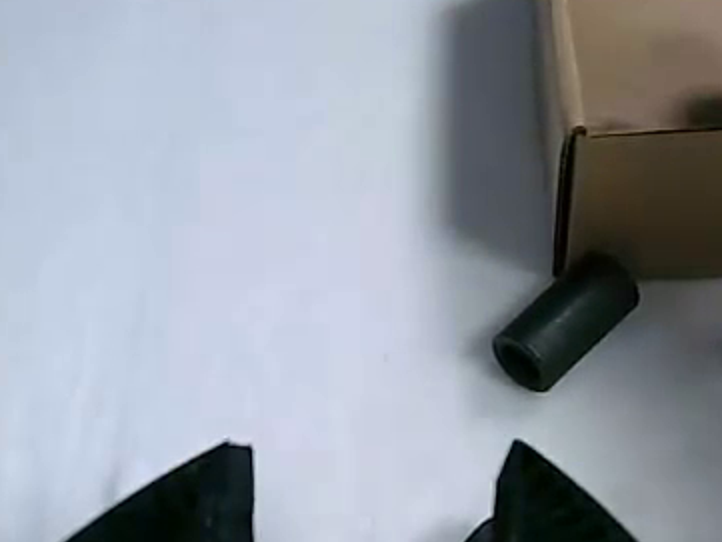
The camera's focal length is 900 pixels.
the black sleeve at (567, 325) real-world length = 3.8 cm
viewer distance to the black sleeve at (567, 325) = 21.0 cm
the black sleeve at (567, 325) grip opening = 1.7 cm
